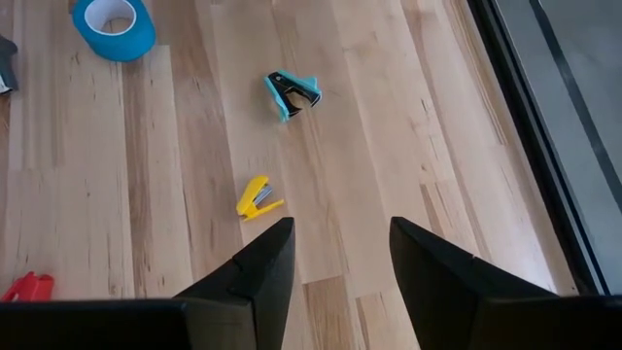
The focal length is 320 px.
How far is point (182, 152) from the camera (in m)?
0.29
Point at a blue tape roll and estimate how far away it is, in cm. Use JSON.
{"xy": [115, 23], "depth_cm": 30.7}
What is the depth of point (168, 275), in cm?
25.6
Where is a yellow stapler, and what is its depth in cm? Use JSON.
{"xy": [259, 198], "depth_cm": 27.5}
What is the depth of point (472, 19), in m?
0.40
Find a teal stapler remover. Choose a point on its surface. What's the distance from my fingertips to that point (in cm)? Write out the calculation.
Where the fingertips would meet: at (347, 229), depth ≈ 10.9 cm
Teal stapler remover: at (291, 87), depth ≈ 30.7 cm
Ahead = object depth - fingertip depth = 30.7 - 10.9 = 19.8 cm
Right of the fingertips ≈ -3.6 cm
Down from the fingertips ≈ -10.4 cm
Straight-line distance = √(ahead² + right² + down²) = √(19.8² + (-3.6)² + (-10.4)²) = 22.7 cm
